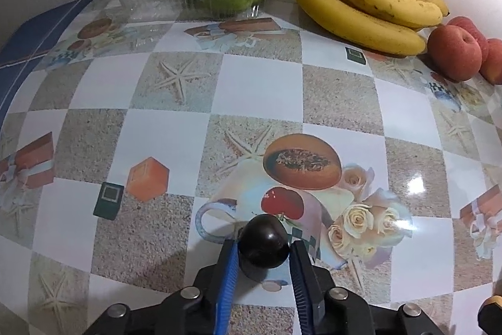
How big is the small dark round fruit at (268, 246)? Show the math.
True size ≈ 2.7 cm
Edge pixels: (246, 224), (283, 261)
Apparent size = √((283 − 246)² + (261 − 224)²) = 52 px
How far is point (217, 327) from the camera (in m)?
0.067
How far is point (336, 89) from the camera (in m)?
0.184
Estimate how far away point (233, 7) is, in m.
0.202
